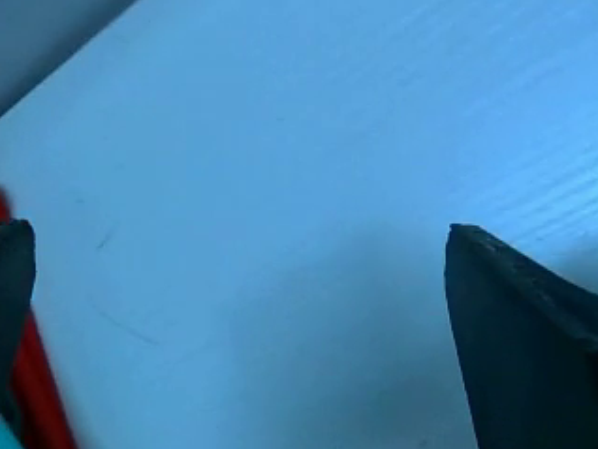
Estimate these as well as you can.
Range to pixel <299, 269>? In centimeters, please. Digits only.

24.9

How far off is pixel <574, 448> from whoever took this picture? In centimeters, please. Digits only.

9.1

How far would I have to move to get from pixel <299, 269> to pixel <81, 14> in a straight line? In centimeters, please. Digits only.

14.2

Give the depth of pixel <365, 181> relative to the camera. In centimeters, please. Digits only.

23.8

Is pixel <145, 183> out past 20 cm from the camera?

Yes.

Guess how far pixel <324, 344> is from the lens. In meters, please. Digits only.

0.244

